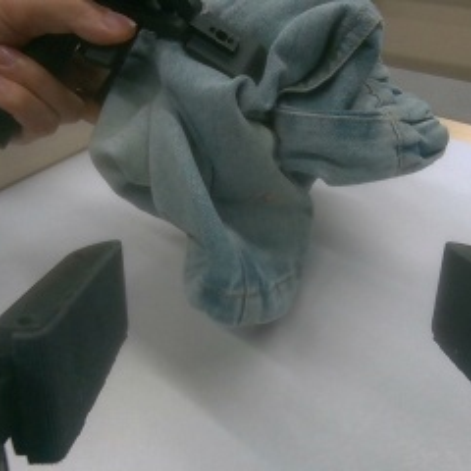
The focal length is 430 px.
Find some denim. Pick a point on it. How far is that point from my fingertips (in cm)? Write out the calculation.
Where the fingertips would meet: pixel (274, 260), depth ≈ 11.2 cm
Denim: pixel (248, 167), depth ≈ 21.4 cm
Forward = object depth - fingertip depth = 21.4 - 11.2 = 10.2 cm
Right of the fingertips ≈ -0.5 cm
Down from the fingertips ≈ -4.0 cm
Straight-line distance = √(forward² + right² + down²) = √(10.2² + (-0.5)² + (-4.0)²) = 11.0 cm
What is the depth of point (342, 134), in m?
0.21
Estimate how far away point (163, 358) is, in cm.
26.6
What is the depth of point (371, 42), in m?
0.20
